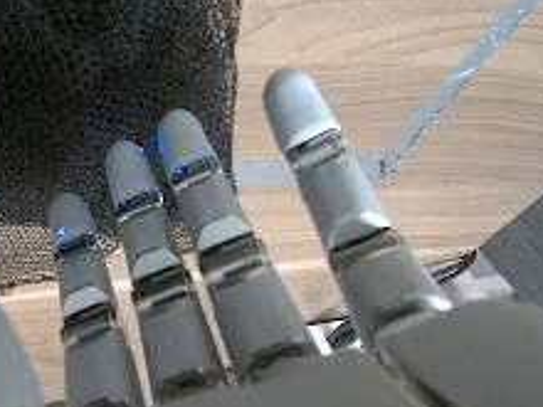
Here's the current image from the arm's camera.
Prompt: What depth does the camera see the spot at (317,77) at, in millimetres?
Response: The camera is 305 mm from the spot at (317,77).

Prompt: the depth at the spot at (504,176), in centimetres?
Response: Estimated at 50.7 cm.

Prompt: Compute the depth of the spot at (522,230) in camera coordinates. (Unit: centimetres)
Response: The camera is 194.2 cm from the spot at (522,230).

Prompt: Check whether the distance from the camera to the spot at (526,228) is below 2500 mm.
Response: Yes.

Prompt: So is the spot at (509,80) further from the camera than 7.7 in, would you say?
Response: Yes.

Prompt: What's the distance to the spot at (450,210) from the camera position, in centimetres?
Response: The spot at (450,210) sits about 51.5 cm away.

